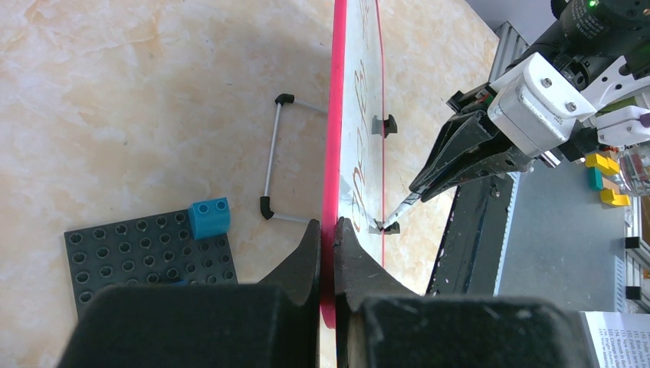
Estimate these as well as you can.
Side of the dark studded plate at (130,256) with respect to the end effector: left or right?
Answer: Should be left.
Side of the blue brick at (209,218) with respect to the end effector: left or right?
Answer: Should be left.
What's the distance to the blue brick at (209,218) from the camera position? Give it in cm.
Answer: That's 29.9 cm.
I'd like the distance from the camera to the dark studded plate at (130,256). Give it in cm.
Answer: 28.5 cm, roughly.
